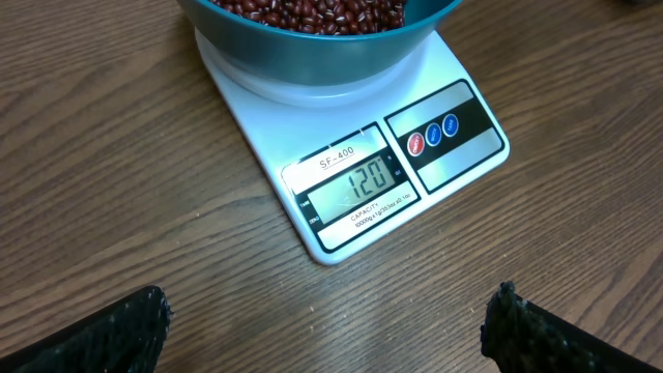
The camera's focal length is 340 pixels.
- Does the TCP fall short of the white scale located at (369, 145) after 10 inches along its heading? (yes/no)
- No.
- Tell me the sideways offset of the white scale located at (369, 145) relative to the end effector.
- 0.9 inches right.
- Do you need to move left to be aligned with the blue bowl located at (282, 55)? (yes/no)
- Yes.
